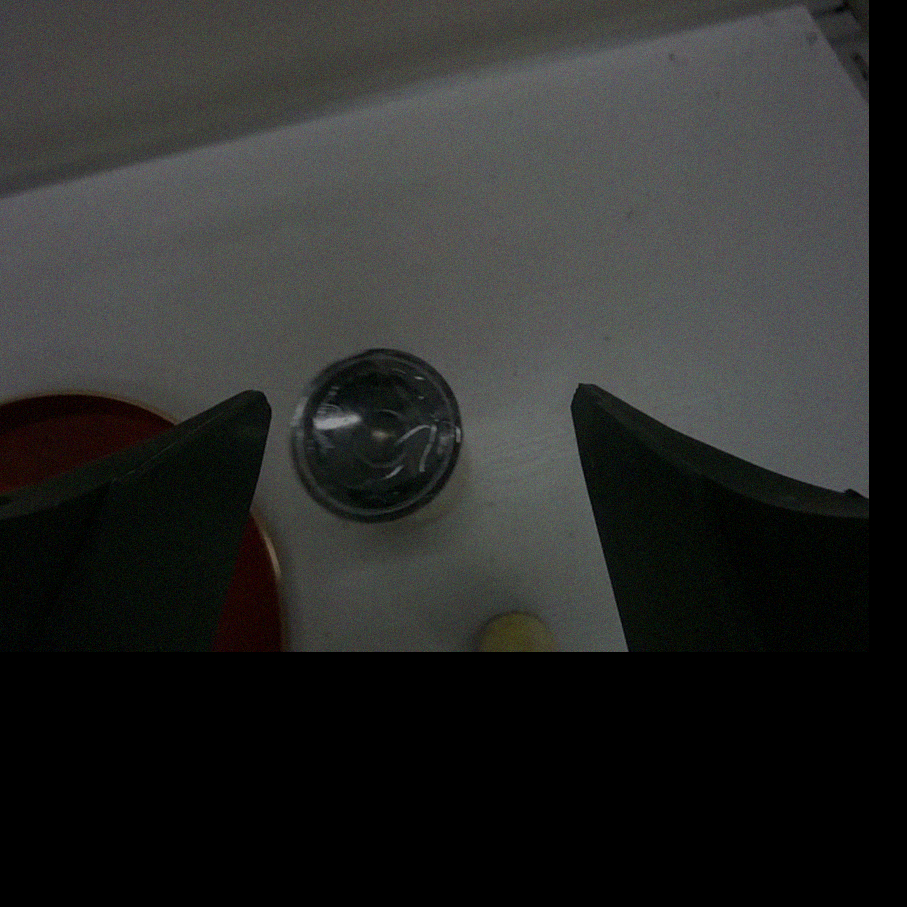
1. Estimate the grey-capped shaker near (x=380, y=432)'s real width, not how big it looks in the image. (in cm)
Close to 6 cm.
